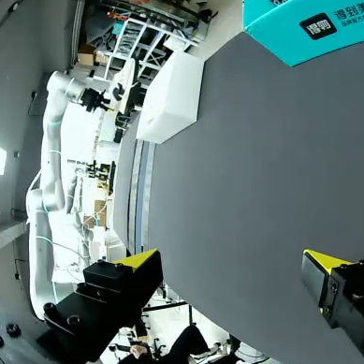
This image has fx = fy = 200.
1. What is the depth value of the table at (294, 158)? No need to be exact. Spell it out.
thirty-three centimetres
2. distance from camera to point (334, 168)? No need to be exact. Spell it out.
twenty-five centimetres
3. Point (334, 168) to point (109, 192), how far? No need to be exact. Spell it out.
four hundred fifteen centimetres
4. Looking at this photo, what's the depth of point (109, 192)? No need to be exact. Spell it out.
three hundred ninety-nine centimetres
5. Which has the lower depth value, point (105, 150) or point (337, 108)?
point (337, 108)
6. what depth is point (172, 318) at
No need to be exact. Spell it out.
two hundred sixty-two centimetres
